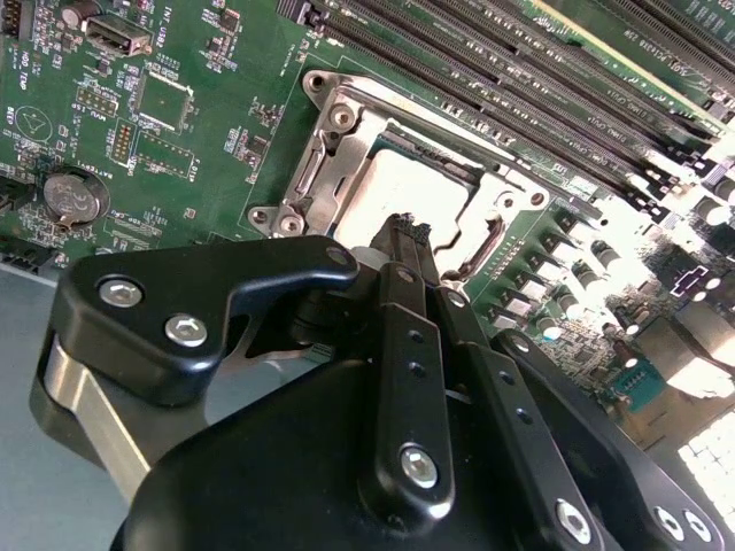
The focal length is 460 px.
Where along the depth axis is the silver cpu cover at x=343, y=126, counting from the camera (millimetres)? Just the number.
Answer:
155
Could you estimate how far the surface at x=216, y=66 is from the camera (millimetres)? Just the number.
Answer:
151
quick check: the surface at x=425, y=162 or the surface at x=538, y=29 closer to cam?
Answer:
surface at x=538, y=29
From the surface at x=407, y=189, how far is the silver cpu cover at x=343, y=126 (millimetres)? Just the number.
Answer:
32
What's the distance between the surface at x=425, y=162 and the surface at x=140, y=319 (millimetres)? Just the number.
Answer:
121
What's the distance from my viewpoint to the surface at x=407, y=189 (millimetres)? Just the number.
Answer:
166
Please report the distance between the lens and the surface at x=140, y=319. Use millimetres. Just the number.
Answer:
70
